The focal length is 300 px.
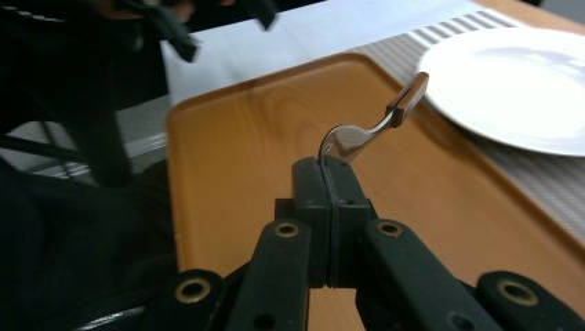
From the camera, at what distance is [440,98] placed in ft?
0.983

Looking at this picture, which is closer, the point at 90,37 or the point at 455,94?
the point at 455,94

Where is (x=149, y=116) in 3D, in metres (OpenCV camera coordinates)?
(-0.738, -0.252, 1.550)

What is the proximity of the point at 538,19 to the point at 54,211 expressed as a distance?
0.639 meters

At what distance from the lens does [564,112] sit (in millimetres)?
286

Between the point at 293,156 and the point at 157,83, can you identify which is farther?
the point at 157,83

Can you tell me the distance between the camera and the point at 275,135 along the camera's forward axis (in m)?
0.319

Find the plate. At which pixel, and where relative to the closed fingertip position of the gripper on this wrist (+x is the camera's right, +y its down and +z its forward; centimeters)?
(523, 88), offset (23.7, -8.7, 20.4)

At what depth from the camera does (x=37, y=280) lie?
223mm

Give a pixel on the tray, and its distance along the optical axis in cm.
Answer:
(235, 159), 30.4 cm

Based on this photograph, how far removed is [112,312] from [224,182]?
13.1 cm

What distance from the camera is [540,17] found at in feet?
1.389

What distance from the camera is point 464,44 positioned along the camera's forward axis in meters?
0.368

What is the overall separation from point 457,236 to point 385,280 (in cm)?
19.6

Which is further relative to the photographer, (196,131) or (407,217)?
(196,131)

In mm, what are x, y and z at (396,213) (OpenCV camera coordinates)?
(85, 39, 242)

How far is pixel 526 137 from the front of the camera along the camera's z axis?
0.259 m

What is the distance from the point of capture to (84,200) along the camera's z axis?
0.286m

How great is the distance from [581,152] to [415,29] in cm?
28.8
